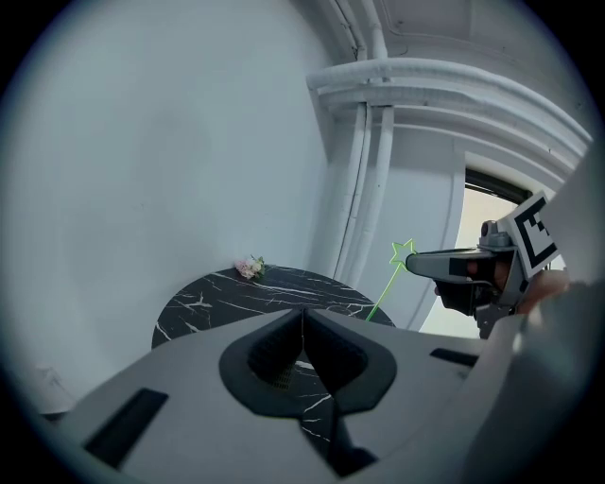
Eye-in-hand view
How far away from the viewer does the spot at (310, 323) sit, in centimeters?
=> Looks like 9.5 centimeters.
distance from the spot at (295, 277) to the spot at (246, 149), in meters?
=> 0.704 meters or so.
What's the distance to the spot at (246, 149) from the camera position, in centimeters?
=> The depth is 59.9 centimeters.
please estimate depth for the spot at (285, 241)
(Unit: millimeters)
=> About 1056 millimeters.
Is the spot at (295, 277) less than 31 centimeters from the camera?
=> no
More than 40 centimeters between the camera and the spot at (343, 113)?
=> yes
